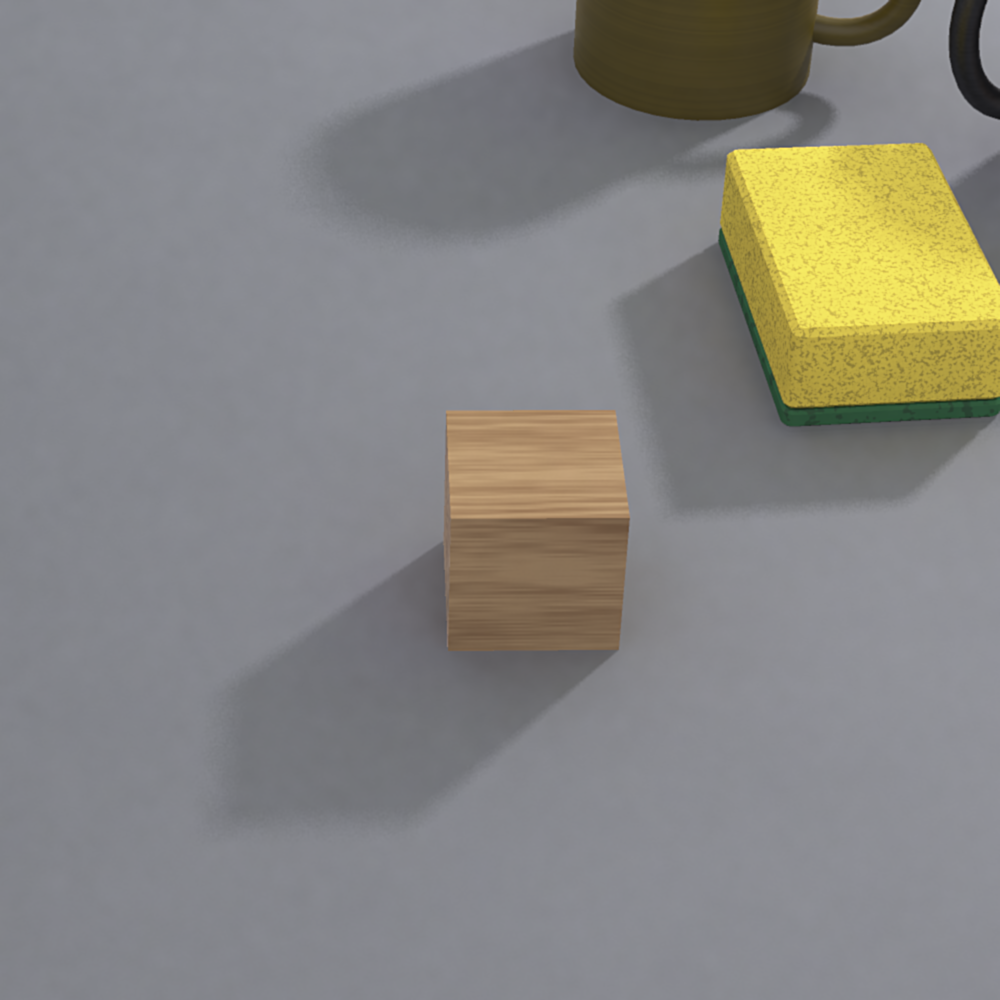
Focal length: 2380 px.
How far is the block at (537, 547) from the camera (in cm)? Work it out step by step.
Real size ≈ 6.2 cm
Opposite edges: (537, 410), (537, 649)
Size in pixels = 649 - 410 = 239 px
Depth = focal length · real size / size in pixels = 2380 · 6.2 / 239 = 61.7 cm
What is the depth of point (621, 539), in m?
0.596
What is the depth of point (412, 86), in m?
0.845
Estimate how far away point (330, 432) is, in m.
0.688
